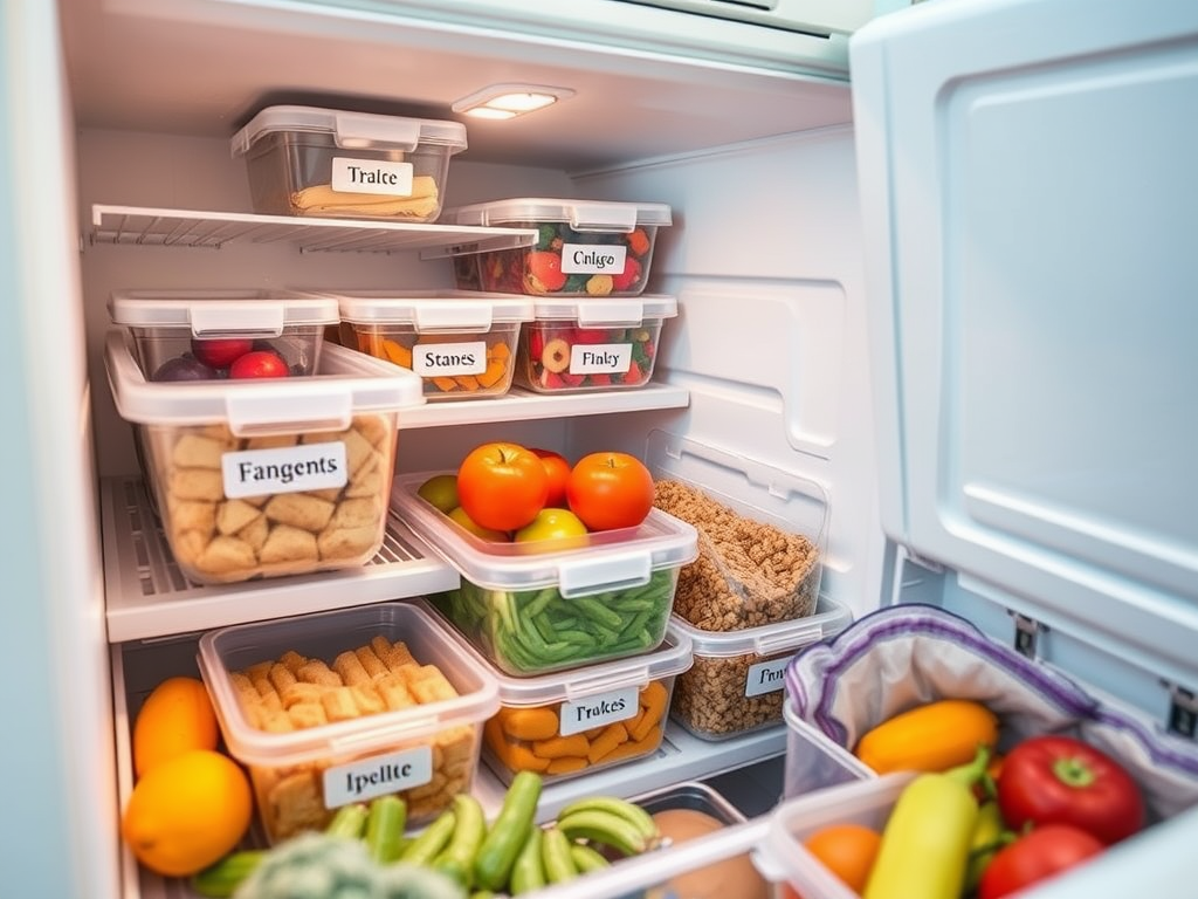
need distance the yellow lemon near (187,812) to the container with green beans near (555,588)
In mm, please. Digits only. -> 275
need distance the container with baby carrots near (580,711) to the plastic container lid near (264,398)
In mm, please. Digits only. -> 303
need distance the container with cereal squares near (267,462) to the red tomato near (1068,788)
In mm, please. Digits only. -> 488
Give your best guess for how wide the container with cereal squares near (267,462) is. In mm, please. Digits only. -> 153
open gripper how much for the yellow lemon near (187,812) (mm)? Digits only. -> 64
